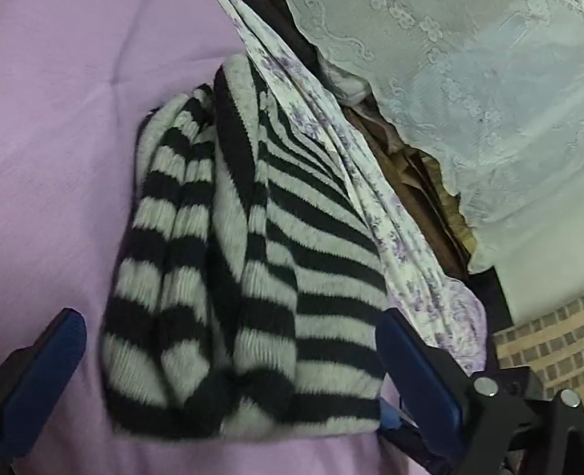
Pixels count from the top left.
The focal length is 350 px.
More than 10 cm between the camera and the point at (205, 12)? yes
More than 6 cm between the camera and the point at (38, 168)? yes
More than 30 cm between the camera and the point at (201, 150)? no
